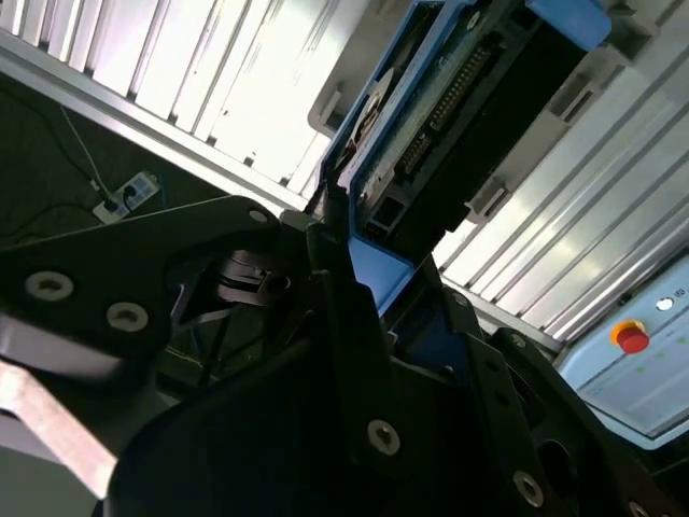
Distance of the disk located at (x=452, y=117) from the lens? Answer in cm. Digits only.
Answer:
11
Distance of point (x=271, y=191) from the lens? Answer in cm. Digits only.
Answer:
44
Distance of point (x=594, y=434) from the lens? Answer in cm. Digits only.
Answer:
9
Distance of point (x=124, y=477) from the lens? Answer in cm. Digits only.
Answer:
5
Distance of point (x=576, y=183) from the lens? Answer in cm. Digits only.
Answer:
43
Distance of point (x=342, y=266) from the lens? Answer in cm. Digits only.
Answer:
10
